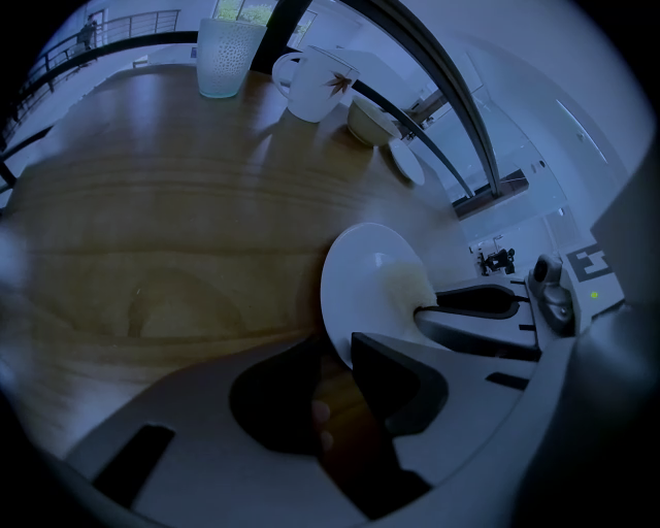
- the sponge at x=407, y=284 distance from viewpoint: 139 millimeters.
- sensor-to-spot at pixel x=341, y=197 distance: 162 millimeters.
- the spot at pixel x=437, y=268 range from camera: 241 millimeters.
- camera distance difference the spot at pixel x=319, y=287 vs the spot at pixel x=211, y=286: 37 millimeters.
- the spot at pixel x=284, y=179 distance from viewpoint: 130 millimeters.
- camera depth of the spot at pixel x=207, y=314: 76 millimeters.
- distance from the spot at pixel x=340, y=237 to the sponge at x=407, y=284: 78 millimeters.
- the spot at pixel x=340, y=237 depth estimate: 128 millimeters.
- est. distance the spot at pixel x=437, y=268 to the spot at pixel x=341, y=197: 207 millimeters.
